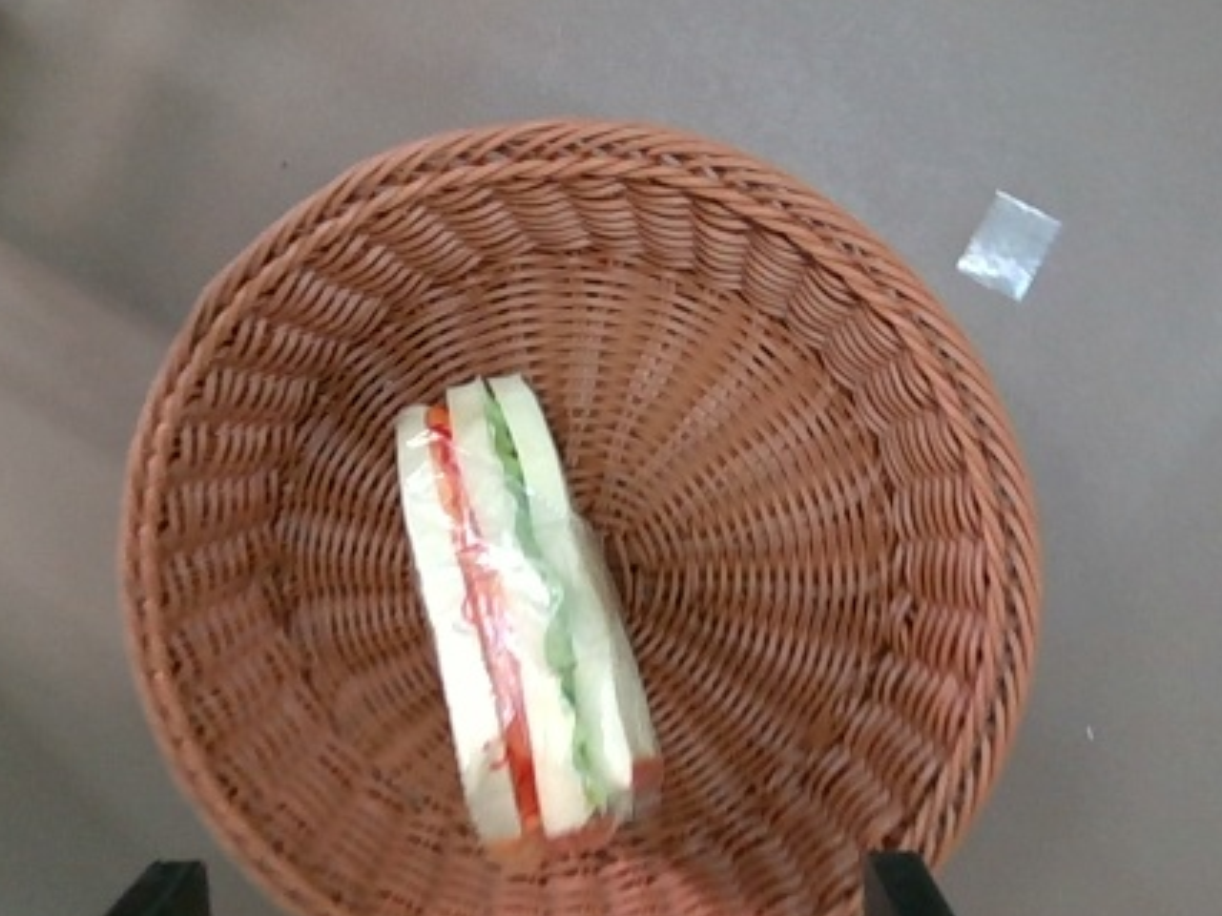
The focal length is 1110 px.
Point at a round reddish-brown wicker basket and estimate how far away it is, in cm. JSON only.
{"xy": [834, 479], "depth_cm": 38.4}
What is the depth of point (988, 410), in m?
0.332
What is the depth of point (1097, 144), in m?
0.373
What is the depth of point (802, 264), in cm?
34.2
